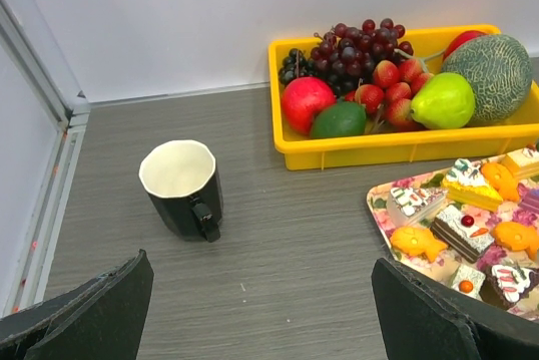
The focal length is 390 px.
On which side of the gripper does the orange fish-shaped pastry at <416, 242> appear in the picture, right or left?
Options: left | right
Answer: right
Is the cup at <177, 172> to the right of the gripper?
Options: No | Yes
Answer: No
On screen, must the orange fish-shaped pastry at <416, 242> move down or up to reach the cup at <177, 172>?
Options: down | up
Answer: up
